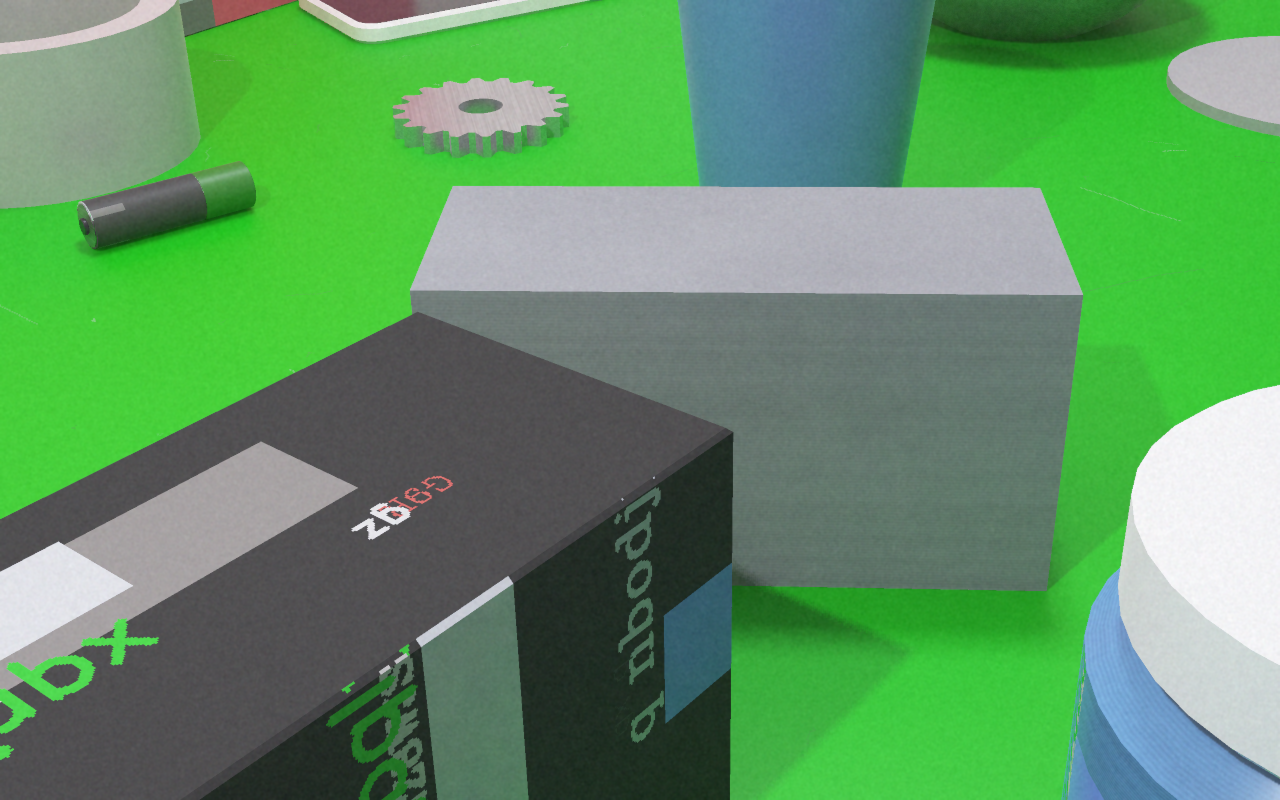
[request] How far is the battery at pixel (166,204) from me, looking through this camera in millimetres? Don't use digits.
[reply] four hundred eighty millimetres
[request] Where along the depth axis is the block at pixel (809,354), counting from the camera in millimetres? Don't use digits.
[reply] three hundred one millimetres
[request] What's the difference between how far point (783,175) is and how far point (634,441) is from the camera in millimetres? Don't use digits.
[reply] two hundred two millimetres
